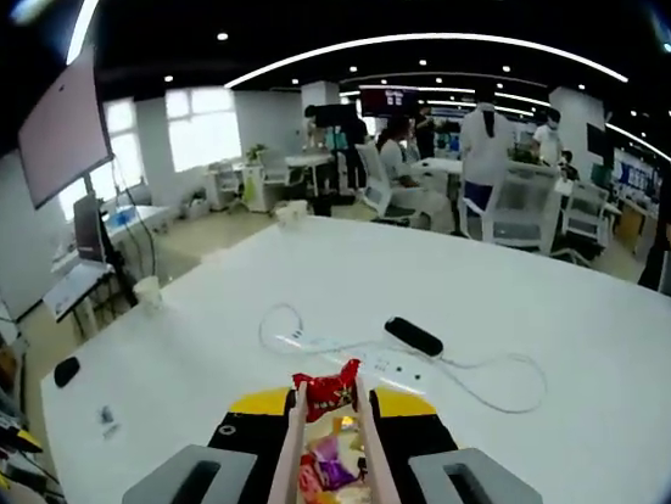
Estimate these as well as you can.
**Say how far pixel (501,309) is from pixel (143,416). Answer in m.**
Looks like 0.730 m.

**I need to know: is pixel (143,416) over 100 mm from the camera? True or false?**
true

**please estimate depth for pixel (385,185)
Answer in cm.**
It's 189.6 cm away.

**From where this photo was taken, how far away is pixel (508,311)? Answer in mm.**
The depth is 461 mm.

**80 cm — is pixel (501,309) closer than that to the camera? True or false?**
true

